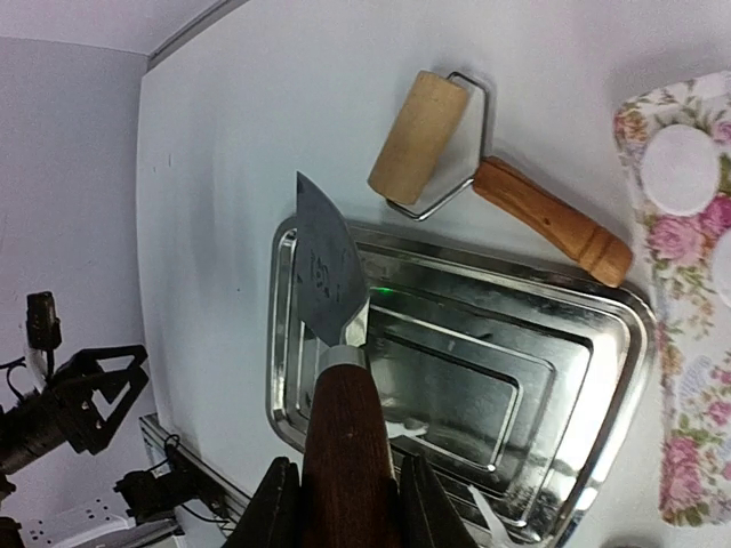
The metal scraper at (x=326, y=263) is how far from the camera? 198 millimeters
For this image, is the wooden rolling pin at (x=419, y=137) less than 100 millimeters away from the camera? True or false? false
Find the distance between pixel (x=685, y=120) and the camera. 170 millimeters
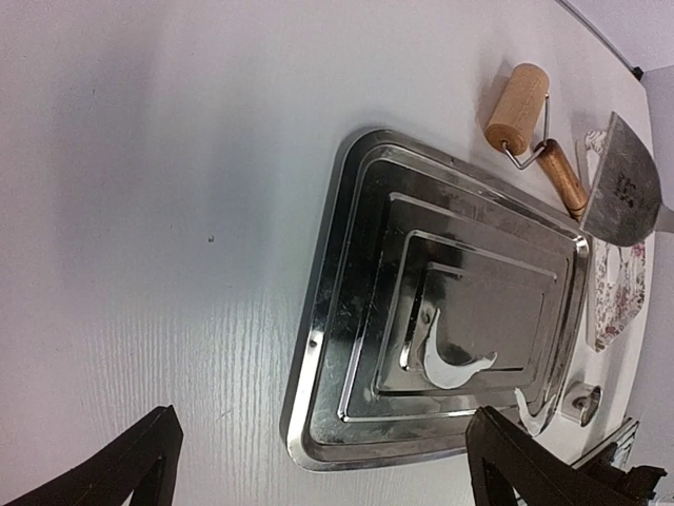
Pixel (x=531, y=234) is how far from the camera? 322 millimeters
For this image, is pixel (x=408, y=225) less than 120 millimeters away from the camera? True or false? false
Find the distance between pixel (x=360, y=412) and the camera. 256 millimeters
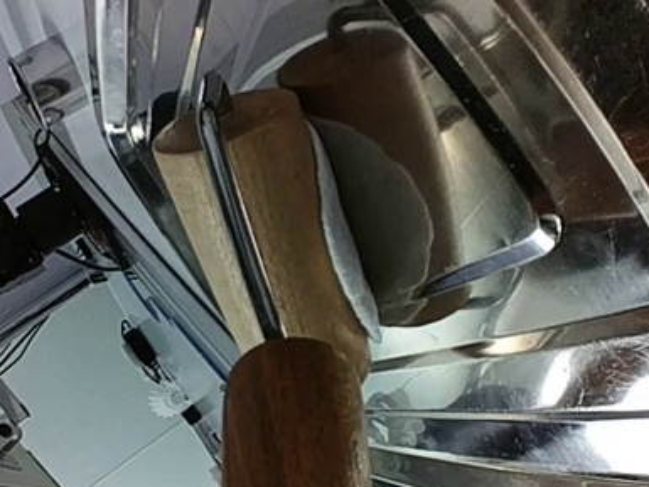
Pixel (x=9, y=319) is how far from the camera? 792 millimeters
For this image, is the roller at (x=262, y=233) less than 100 millimeters away from the camera? True or false? false
Find the distance between pixel (x=201, y=32) and the camera. 168 millimeters
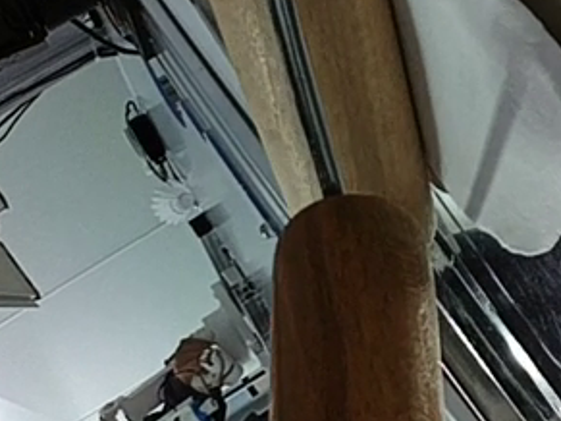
The flat white dough sheet at (x=496, y=114) is how far from the camera? 132 millimeters
For this image, is pixel (x=322, y=367) less than 200 millimeters away from the camera? True or false? true
Find the distance between pixel (x=26, y=408) and the camera. 2327 millimeters
